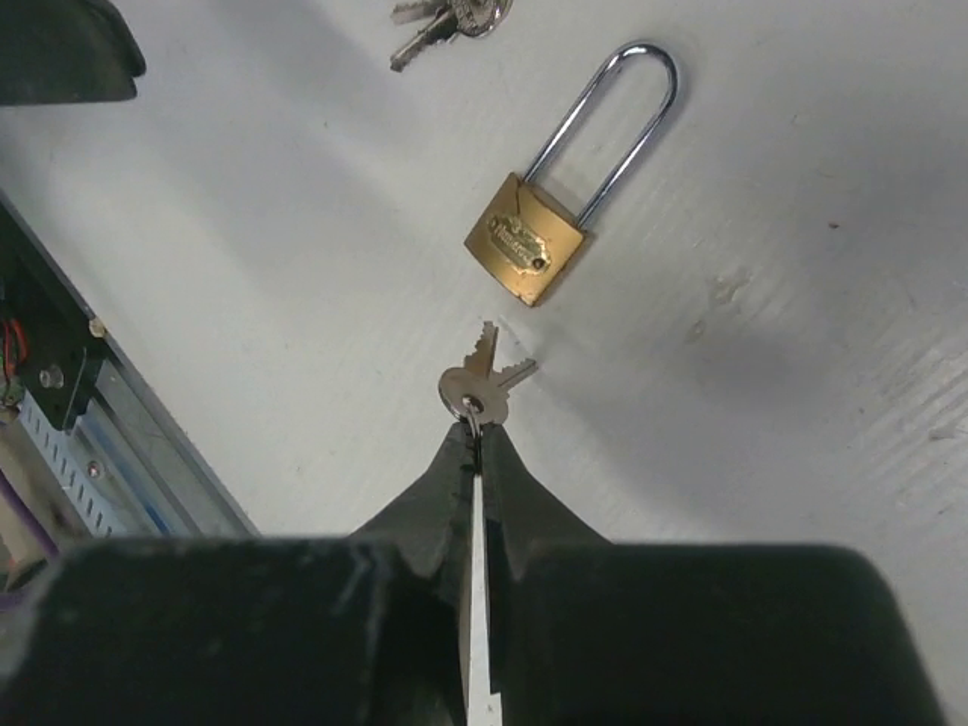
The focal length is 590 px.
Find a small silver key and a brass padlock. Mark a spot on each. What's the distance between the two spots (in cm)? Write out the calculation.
Small silver key: pixel (475, 392), depth ≈ 15.9 cm
Brass padlock: pixel (525, 238), depth ≈ 16.4 cm
Offset across the image ≈ 4.5 cm
Depth offset = 16.4 - 15.9 = 0.5 cm
Straight-line distance = √(offset across the image² + depth offset²) = √(4.5² + 0.5²) = 4.5 cm
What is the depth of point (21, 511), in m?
0.38
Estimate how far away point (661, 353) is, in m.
0.16
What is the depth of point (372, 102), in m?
0.20
